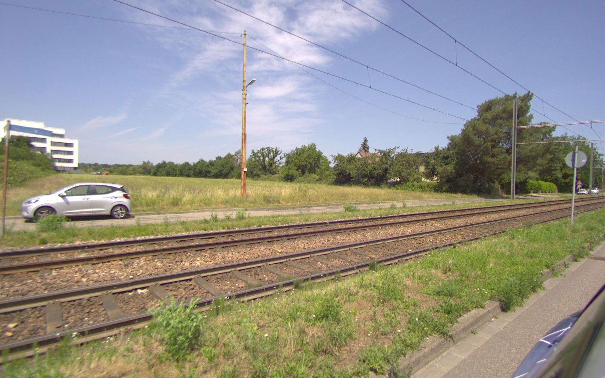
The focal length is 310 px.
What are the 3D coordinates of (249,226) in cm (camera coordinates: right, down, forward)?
(-178, 143, 1139)

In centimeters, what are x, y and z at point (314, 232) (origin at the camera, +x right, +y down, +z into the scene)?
(53, 148, 1027)

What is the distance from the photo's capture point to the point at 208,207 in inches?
698

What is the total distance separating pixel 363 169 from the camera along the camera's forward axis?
62.6 meters

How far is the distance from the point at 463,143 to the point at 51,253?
4689 centimetres

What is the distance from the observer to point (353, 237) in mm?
9708

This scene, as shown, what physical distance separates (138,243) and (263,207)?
11.7 m

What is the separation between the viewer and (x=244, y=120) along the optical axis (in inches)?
839

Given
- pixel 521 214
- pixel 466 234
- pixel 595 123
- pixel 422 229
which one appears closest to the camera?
pixel 466 234

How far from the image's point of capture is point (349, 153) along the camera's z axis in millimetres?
66090

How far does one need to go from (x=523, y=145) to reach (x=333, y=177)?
119 feet

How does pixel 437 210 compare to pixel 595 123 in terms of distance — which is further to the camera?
pixel 595 123

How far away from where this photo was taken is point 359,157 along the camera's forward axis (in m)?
66.4

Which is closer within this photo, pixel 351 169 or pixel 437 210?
pixel 437 210

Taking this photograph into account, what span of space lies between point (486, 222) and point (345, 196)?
13.1 meters

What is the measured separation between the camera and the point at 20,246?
7.46m

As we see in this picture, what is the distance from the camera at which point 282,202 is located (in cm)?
2194

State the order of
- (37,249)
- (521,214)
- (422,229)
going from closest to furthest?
(37,249) < (422,229) < (521,214)

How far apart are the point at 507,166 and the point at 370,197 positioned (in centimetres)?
2535

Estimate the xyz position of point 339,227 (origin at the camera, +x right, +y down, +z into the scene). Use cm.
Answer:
(145, 144, 1102)

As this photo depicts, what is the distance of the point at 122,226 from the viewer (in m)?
9.77

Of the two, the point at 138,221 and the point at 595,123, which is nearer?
the point at 138,221

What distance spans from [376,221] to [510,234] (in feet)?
20.3
